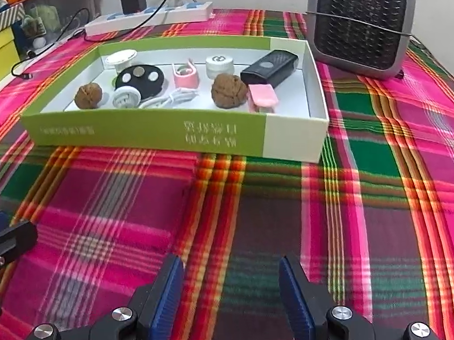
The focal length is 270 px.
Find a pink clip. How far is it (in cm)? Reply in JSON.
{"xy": [263, 99], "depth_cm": 18.0}
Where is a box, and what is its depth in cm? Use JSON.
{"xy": [52, 119], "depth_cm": 17.3}
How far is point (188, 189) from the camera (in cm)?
16.5
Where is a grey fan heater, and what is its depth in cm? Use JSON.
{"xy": [359, 1], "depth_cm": 20.1}
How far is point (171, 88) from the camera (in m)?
0.242
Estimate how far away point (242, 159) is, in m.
0.179
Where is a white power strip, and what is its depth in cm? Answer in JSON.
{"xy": [192, 11], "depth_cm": 39.6}
